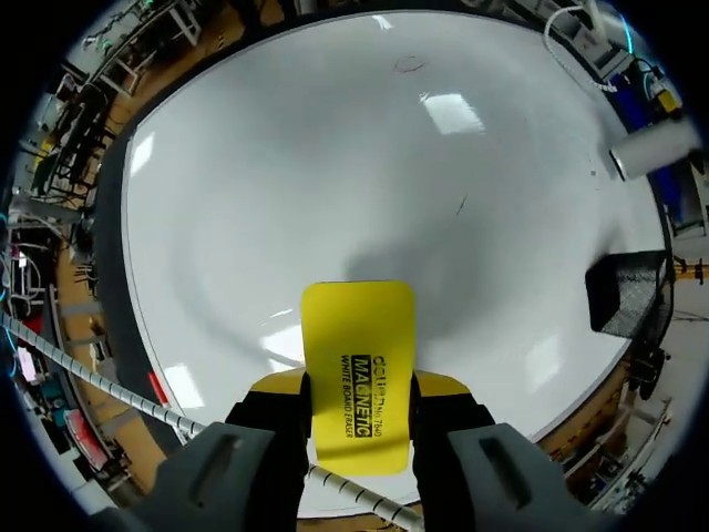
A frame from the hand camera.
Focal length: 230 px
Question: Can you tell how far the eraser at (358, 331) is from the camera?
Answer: 0.092 metres

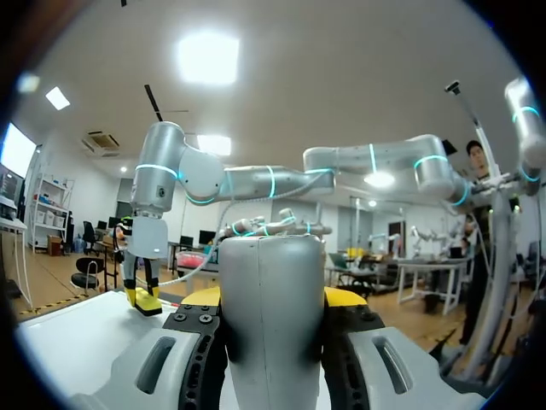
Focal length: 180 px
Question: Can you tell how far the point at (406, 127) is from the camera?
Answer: 1.936 metres

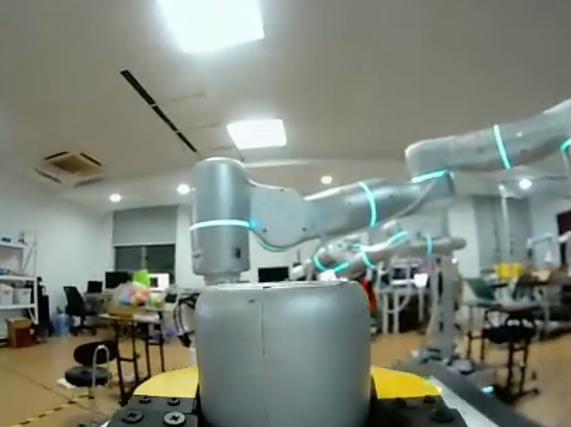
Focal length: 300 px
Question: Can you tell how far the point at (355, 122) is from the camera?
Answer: 3.141 metres

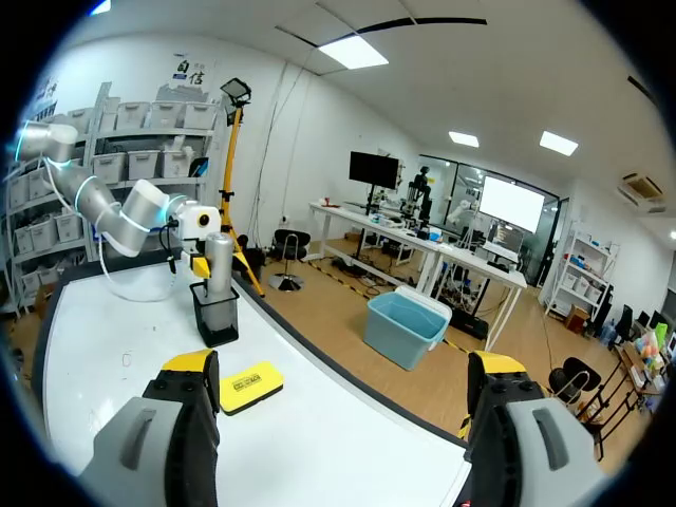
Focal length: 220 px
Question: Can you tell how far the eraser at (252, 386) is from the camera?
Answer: 0.263 metres

